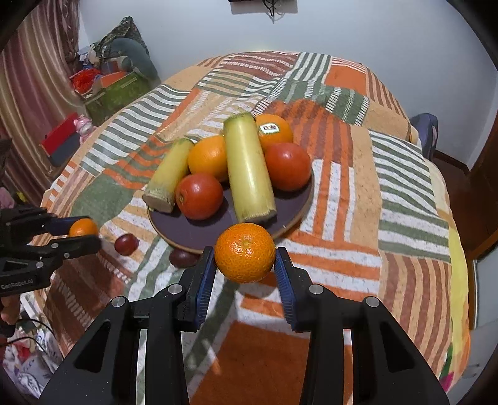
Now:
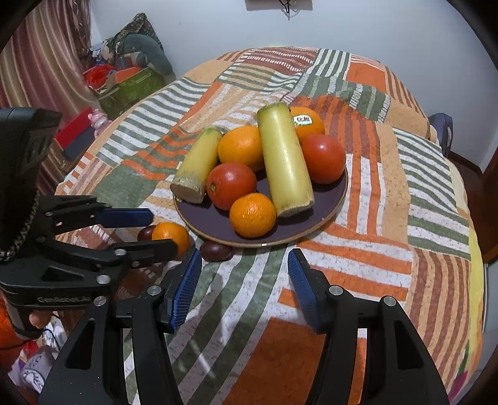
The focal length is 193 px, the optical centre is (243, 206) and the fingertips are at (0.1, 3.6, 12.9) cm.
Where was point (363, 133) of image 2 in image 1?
[336, 137]
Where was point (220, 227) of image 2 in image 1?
[188, 236]
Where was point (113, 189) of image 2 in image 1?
[93, 199]
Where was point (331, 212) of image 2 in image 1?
[293, 220]
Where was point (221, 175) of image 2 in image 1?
[188, 186]
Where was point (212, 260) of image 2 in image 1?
[180, 266]
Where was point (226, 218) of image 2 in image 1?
[194, 227]
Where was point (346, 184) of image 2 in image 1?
[312, 191]
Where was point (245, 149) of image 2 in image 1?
[212, 159]
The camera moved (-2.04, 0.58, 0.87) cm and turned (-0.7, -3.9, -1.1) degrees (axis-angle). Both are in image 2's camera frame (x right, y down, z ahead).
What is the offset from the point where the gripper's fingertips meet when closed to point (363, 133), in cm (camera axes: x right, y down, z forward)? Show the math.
Match in image 1: (336, 137)
Lens distortion: too large to triangulate
Depth ~ 22.9 cm
Right of the camera ~ 17.7 cm
Down from the camera ~ -10.7 cm
From the fingertips = (right, down, depth) - fingertips = (17.7, -10.7, 22.9) - (0.1, 3.6, 12.9) = (17.6, -14.3, 10.0) cm
Between the fingers? no
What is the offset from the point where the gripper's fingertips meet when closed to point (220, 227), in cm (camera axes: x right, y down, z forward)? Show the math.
Match in image 1: (188, 236)
Lens distortion: too large to triangulate
Depth ~ 17.1 cm
Right of the camera = (x - centre x) * depth / focal length = (220 - 243) * 17.1 / 193 = -2.0 cm
Down from the camera = (y - centre y) * depth / focal length = (227 - 206) * 17.1 / 193 = 1.9 cm
From the fingertips = (right, down, depth) - fingertips = (-2.0, 1.9, 17.1) - (0.1, 3.6, 12.9) = (-2.1, -1.7, 4.2) cm
Between the fingers? no
